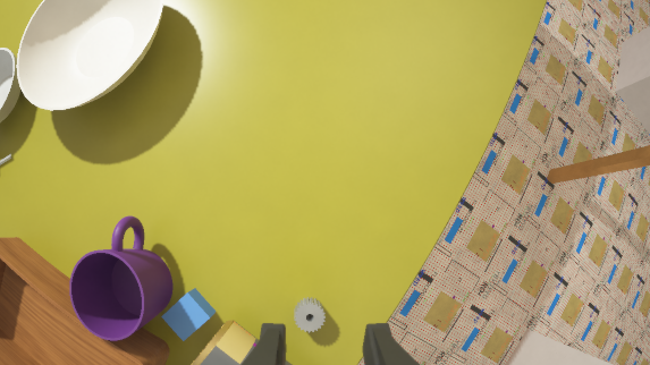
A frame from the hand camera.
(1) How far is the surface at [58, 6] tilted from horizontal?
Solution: 58 degrees
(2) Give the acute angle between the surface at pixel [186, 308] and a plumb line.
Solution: 90 degrees
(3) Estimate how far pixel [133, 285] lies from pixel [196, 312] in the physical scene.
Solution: 77 mm
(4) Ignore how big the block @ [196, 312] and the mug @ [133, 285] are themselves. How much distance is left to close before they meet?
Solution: 4 mm
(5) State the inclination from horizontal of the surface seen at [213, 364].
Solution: 9 degrees
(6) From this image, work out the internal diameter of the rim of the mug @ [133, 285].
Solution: 71 mm
